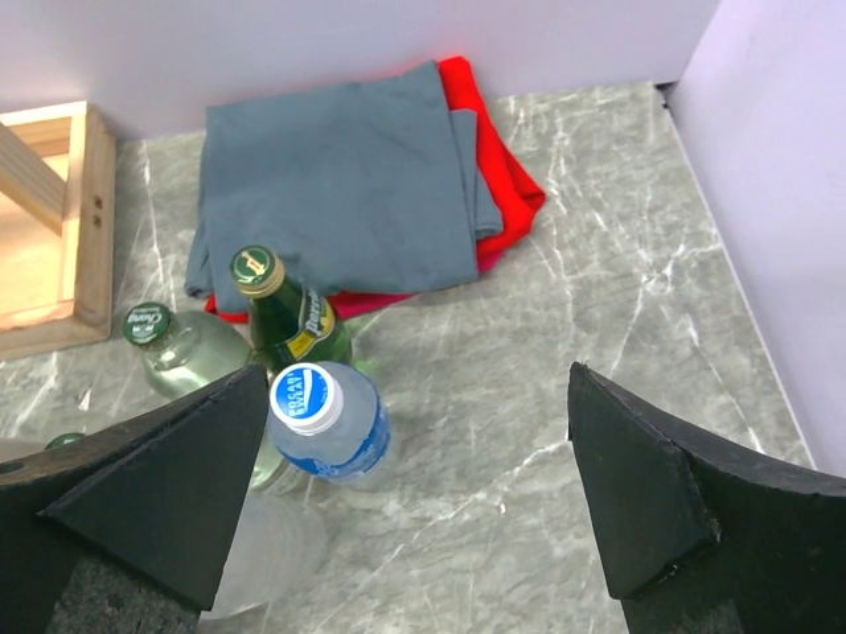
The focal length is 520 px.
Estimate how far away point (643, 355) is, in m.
0.462
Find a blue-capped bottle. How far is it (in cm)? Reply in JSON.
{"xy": [327, 419], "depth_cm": 24.3}
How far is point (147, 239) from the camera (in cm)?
50.8
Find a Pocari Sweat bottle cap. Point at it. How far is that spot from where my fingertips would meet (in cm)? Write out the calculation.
Where the fingertips would meet: pixel (414, 378), depth ≈ 14.9 cm
Pocari Sweat bottle cap: pixel (307, 399), depth ≈ 23.7 cm
Forward = object depth - fingertip depth = 23.7 - 14.9 = 8.8 cm
Right of the fingertips ≈ -5.2 cm
Down from the fingertips ≈ 2.1 cm
Straight-line distance = sqrt(forward^2 + right^2 + down^2) = sqrt(8.8^2 + (-5.2)^2 + 2.1^2) = 10.4 cm
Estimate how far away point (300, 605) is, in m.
0.386
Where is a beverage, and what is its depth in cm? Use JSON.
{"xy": [295, 326], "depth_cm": 33.3}
